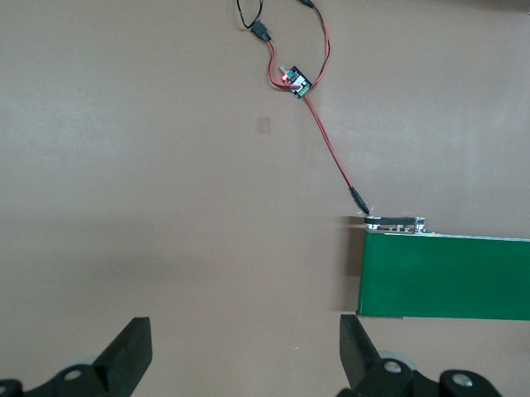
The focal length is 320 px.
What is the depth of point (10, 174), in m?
0.57
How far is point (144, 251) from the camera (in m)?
0.60
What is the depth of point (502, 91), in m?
0.61
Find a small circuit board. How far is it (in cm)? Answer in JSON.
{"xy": [293, 78], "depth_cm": 57.7}
